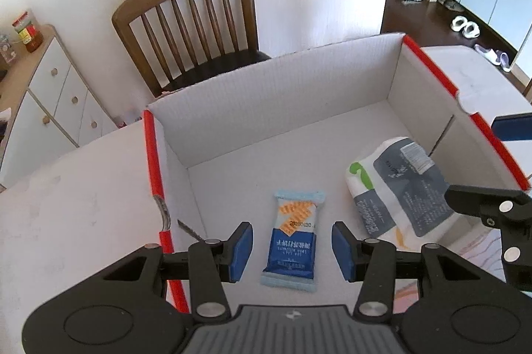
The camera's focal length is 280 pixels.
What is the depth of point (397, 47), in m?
0.272
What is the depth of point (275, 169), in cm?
30.3
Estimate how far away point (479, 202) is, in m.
0.110
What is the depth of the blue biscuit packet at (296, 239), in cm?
26.1
